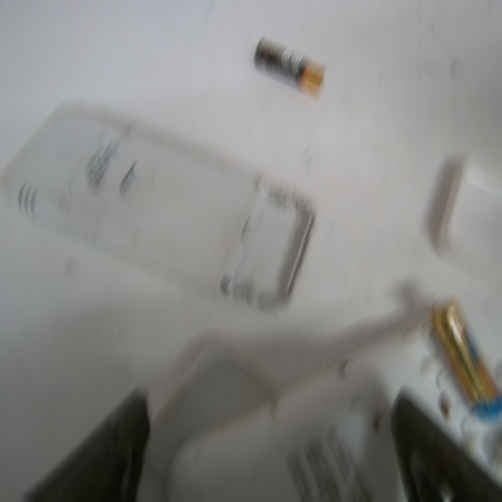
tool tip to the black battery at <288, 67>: 0.16 m.
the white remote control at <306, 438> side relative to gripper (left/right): Right.
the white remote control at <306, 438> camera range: 0.09 m.
